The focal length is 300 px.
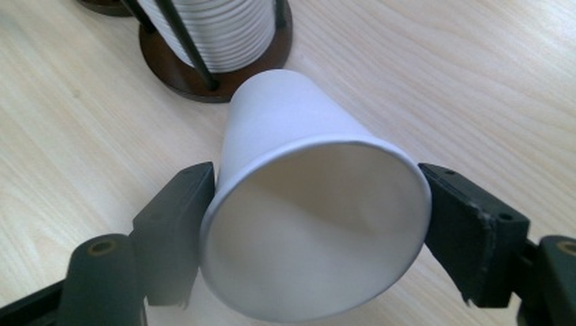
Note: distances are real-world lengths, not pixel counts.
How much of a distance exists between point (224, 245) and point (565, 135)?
23.4 centimetres

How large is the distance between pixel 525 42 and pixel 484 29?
29 millimetres

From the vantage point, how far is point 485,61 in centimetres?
20.6

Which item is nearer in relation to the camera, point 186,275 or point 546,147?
point 186,275

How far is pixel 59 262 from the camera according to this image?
18.5cm

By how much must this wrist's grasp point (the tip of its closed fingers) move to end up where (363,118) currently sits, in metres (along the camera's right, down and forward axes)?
(0.042, -0.036, 0.087)

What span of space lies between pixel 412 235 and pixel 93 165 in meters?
0.201

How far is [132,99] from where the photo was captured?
20.5 centimetres

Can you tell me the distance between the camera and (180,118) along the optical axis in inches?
7.94

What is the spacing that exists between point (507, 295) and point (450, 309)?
0.126m

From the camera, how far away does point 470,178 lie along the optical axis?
189mm

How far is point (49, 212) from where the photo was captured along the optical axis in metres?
0.191

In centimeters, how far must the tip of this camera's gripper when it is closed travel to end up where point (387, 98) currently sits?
11.9

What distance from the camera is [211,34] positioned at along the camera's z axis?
0.155 meters

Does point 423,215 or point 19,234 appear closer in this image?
point 423,215

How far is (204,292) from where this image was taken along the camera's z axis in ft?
0.587

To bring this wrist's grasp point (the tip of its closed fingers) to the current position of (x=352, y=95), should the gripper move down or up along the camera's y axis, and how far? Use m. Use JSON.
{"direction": "up", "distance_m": 0.052}

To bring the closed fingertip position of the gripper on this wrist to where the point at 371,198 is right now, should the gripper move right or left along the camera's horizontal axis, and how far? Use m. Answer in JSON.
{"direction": "right", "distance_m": 0.019}

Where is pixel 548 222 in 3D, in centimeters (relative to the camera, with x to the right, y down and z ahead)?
(16.2, 3.7, 18.2)

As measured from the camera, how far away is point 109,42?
8.44 inches

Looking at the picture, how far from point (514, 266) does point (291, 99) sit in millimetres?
72

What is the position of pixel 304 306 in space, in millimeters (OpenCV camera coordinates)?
(5, 45, 92)

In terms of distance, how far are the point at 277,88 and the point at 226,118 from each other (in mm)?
95

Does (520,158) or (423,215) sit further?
(520,158)

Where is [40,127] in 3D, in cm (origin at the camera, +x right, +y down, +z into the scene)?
(-17.2, -2.5, 20.3)
